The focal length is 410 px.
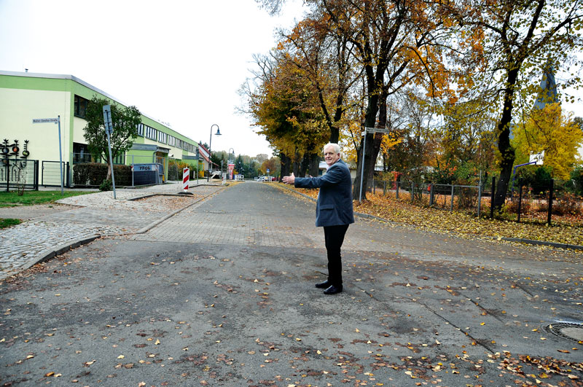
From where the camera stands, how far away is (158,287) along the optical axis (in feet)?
17.2

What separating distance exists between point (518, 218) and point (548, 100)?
439 centimetres

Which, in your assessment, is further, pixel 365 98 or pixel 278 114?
pixel 278 114

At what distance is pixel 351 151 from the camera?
37.2 m

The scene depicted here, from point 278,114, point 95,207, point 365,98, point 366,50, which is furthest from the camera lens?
point 278,114

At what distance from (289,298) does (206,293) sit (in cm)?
104

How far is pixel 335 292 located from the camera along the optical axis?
532cm

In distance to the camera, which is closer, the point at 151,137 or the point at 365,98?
the point at 365,98

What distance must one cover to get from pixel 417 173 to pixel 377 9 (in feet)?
37.5

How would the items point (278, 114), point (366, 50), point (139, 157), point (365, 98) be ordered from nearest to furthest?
point (366, 50), point (365, 98), point (278, 114), point (139, 157)

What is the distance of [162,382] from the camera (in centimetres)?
291

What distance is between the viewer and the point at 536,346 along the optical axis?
150 inches

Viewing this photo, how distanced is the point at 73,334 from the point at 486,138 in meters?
17.2

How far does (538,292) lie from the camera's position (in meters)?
5.88

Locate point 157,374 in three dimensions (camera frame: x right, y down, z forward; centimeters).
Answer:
(-99, 135, 302)

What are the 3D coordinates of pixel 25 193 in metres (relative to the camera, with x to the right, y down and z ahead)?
(-11.74, 0.00, 18.00)

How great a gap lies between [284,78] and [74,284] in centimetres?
2327

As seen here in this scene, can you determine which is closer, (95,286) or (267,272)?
(95,286)

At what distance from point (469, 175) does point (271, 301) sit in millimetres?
18686

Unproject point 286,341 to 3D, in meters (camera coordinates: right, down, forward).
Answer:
(-0.04, 1.35, 3.72)

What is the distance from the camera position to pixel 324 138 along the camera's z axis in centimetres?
3303

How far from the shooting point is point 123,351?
3.37 m

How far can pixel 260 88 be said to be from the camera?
34688 millimetres
